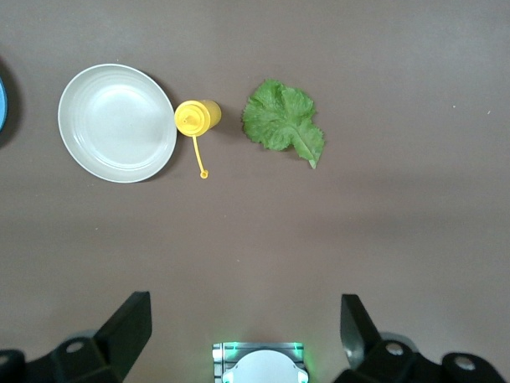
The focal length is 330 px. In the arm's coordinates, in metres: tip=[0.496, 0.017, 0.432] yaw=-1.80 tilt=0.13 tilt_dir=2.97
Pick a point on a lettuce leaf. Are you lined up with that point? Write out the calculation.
Lettuce leaf: pixel (283, 125)
Spot straight below the gripper: (259, 158)
Gap right in the image ≈ 0.042 m
Gap up in the image ≈ 0.059 m
Image right, in the arm's axes = (cos(yaw), sin(yaw)) = (cos(-1.80), sin(-1.80)) = (-0.227, -0.974)
Image up, in the arm's axes = (-sin(yaw), cos(yaw)) = (0.974, -0.227)
Move = gap right × image right + gap up × image up = 0.042 × (-0.227, -0.974) + 0.059 × (0.974, -0.227) = (0.048, -0.054) m
Target = tip + move = (0.496, 0.017) + (0.048, -0.054) = (0.544, -0.037) m
Distance to move = √(0.048² + (-0.054)²) = 0.072 m
Lined up (within 0.02 m)? 0.072 ≥ 0.02, so no
